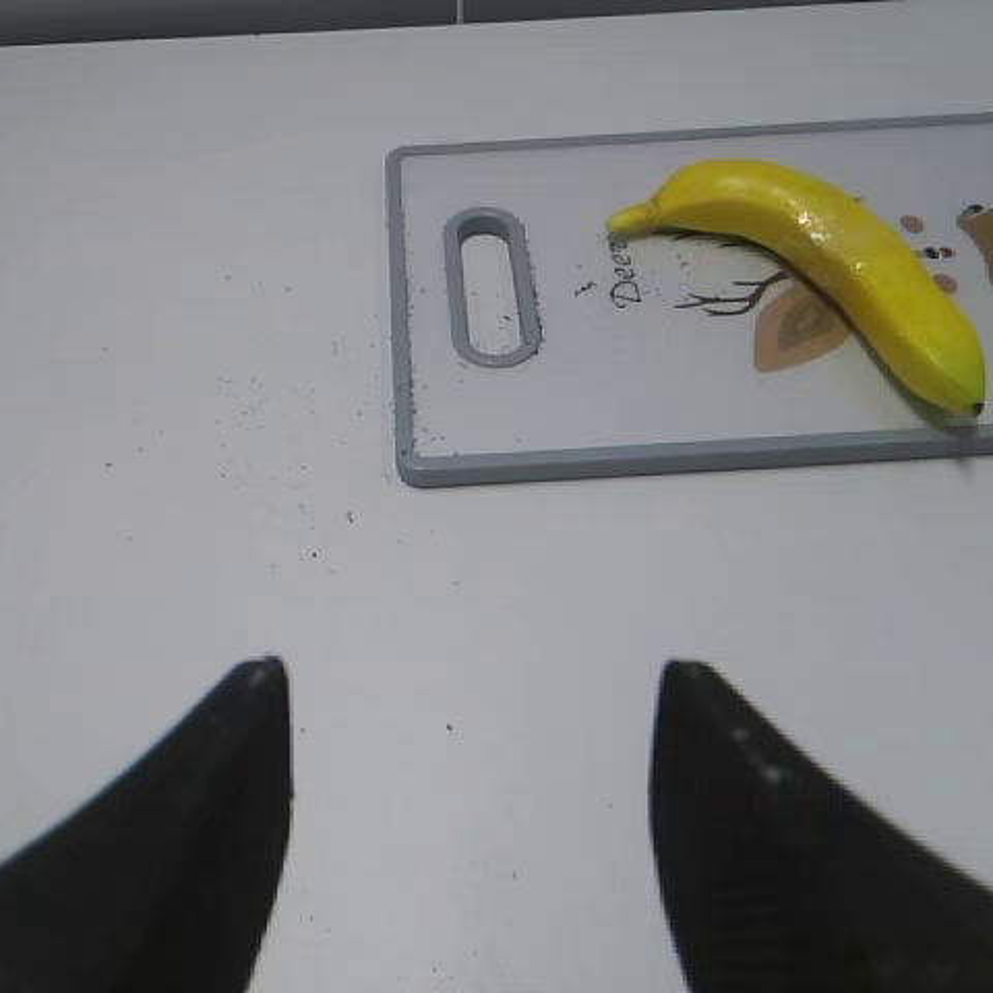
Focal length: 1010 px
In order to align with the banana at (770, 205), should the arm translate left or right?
right
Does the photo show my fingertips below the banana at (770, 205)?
yes
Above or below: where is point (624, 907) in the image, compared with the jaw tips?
below
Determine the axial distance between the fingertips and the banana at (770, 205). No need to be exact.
~38 cm
